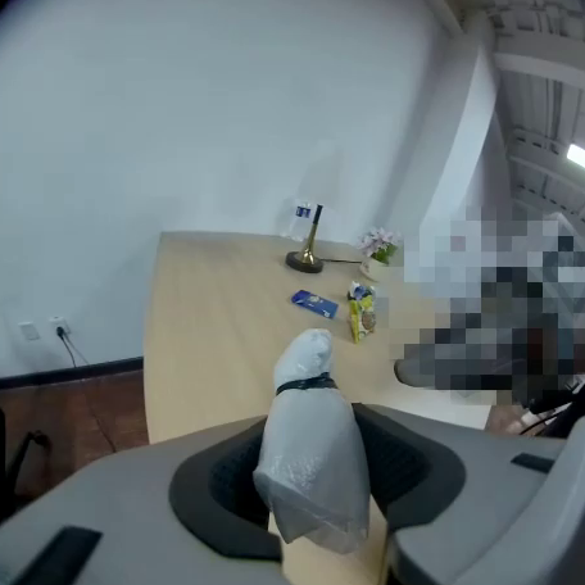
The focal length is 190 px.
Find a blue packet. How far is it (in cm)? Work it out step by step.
Pixel: (303, 296)
Edge pixels: (294, 294), (335, 312)
Apparent span = √((335 − 294)² + (312 − 294)²) = 45 px
Physical span ≈ 10.2 cm
Depth = focal length × physical span ÷ apparent span = 190 × 10.2 ÷ 45 = 43.1 cm
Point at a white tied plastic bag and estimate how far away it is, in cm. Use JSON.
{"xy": [323, 454], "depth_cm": 7.6}
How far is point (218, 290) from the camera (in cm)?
38.6
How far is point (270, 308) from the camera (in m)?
0.385
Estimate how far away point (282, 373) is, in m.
0.105
